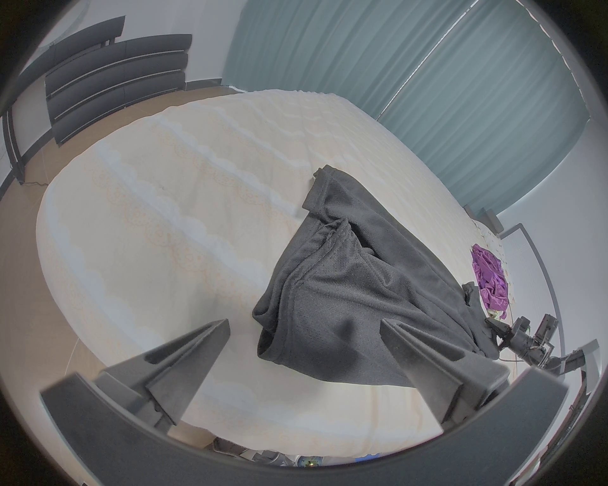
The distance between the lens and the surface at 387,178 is 33.6 centimeters.
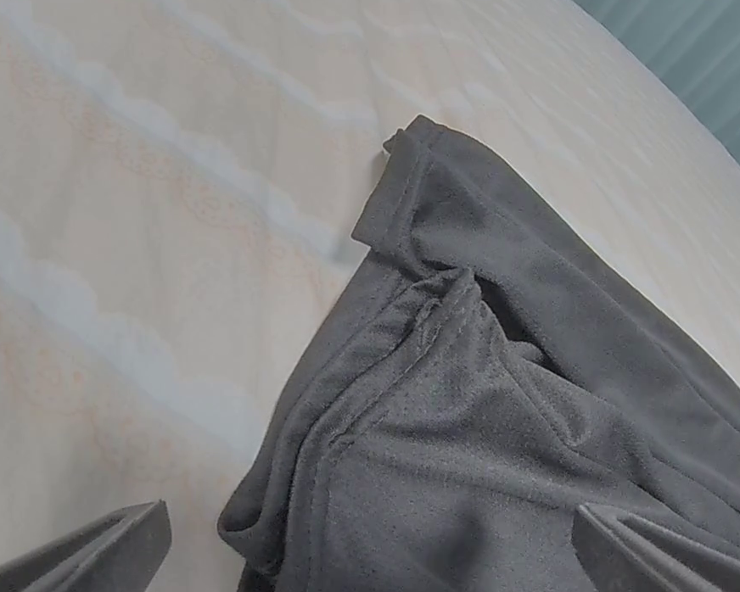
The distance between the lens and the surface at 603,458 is 15.3 centimeters.
